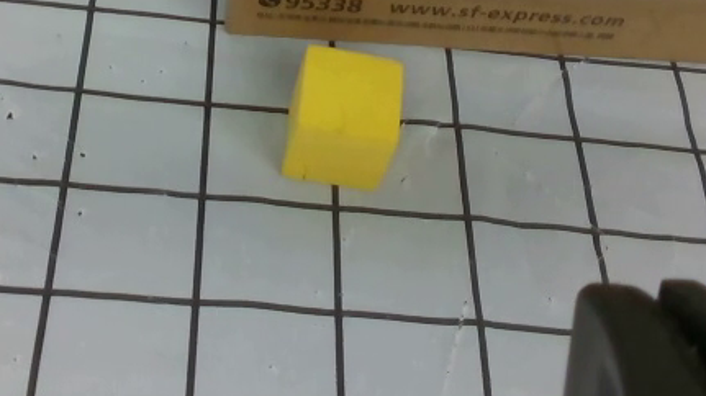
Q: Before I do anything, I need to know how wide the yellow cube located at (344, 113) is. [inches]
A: 1.5 in
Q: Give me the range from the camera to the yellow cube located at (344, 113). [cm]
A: 34.1 cm
